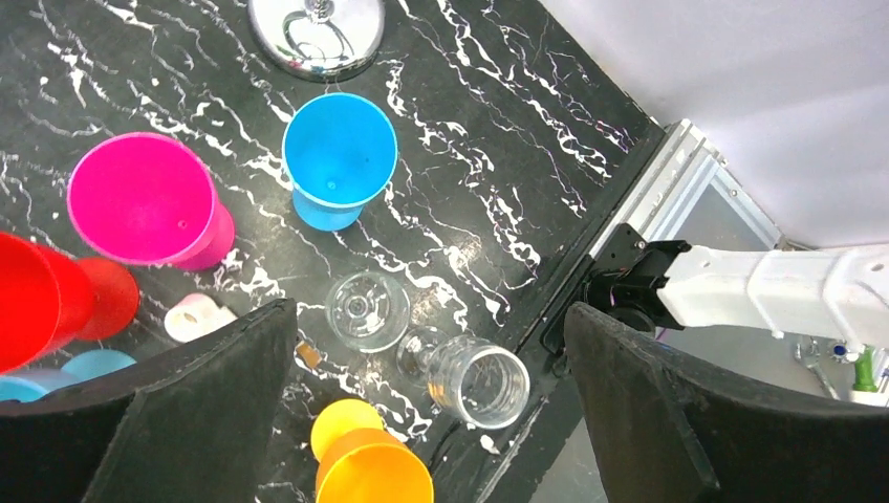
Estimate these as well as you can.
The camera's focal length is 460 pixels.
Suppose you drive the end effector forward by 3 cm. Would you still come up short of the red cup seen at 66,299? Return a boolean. true
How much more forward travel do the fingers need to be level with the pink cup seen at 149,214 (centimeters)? 16.9
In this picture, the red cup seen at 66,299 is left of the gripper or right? left
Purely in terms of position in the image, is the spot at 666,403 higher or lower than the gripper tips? lower
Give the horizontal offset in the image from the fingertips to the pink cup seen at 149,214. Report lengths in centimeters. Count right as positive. -22.3
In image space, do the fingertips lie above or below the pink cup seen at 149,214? below
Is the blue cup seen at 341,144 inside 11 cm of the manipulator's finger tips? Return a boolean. false
